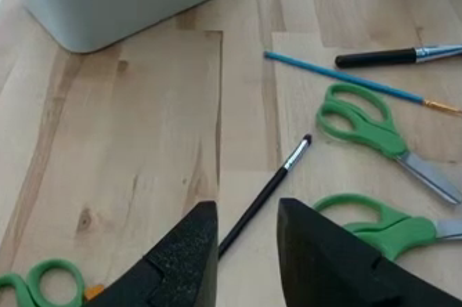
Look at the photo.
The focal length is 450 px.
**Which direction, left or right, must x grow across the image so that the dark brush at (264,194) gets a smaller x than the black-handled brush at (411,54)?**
right

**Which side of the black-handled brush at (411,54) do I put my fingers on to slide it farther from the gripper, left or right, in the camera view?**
left

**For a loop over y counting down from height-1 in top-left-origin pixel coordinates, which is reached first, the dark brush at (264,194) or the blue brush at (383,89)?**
the dark brush

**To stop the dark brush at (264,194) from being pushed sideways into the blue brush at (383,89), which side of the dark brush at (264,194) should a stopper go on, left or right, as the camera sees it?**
right

